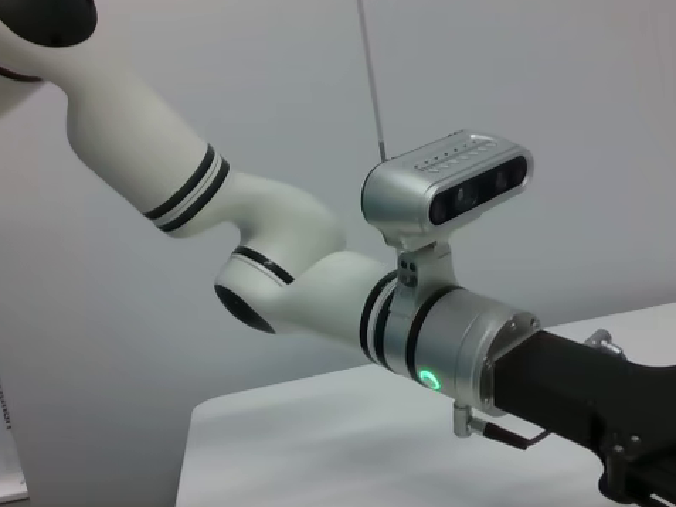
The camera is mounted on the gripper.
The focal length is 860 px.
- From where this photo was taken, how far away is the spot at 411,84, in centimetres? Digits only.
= 86.3
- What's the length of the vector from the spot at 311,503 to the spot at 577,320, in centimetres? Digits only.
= 44.3
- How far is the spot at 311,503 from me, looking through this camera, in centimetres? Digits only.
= 62.4
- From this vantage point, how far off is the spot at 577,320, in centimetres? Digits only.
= 94.5
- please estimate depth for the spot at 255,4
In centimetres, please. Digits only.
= 82.5
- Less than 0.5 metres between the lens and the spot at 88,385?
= no
